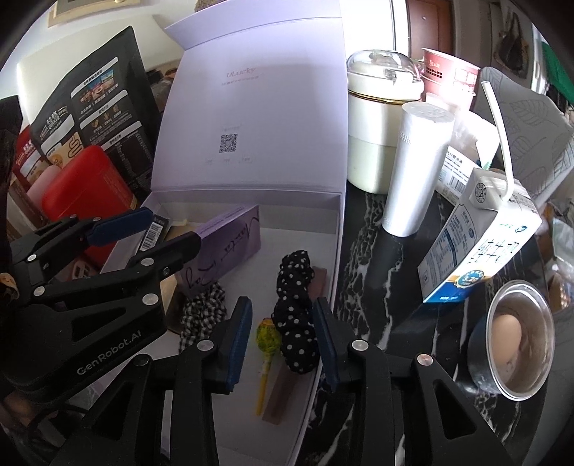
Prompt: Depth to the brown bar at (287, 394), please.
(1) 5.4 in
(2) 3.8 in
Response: 1

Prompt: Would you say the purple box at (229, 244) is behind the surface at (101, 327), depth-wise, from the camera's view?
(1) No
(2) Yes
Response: 2

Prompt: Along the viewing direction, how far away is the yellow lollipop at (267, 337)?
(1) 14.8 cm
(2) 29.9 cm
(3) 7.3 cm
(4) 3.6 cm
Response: 1

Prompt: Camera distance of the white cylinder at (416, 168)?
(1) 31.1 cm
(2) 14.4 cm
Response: 2

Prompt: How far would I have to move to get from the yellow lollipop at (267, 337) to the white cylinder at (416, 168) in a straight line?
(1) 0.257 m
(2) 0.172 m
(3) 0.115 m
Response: 2

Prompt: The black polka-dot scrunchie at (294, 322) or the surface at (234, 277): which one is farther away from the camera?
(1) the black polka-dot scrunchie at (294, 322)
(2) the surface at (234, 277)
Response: 2

